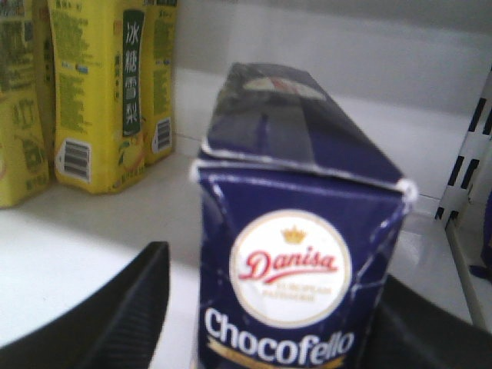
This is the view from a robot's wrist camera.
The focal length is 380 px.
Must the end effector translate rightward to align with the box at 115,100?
No.
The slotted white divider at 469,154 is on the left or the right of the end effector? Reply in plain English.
In this image, the slotted white divider at 469,154 sits on the gripper's right.
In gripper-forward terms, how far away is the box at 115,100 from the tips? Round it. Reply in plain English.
Measured along the approach axis, the fingertips are short of the box at 115,100 by 7 inches.
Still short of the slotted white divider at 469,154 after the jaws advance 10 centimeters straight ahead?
Yes.
